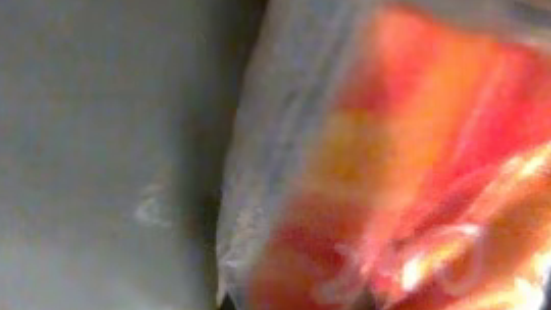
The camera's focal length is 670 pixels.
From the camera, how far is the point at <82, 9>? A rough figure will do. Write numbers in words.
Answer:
eighty-two millimetres
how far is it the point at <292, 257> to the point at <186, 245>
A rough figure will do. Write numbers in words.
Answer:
twenty-two millimetres
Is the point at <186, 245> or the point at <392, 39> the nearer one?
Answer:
the point at <392, 39>
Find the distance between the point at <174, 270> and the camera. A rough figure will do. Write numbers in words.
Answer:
one hundred two millimetres
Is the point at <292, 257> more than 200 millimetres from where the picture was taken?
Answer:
nope
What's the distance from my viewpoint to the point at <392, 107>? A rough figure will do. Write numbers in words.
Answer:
eighty-two millimetres
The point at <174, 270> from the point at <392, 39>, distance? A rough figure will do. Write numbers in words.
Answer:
forty-nine millimetres
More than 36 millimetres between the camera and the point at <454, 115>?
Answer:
yep
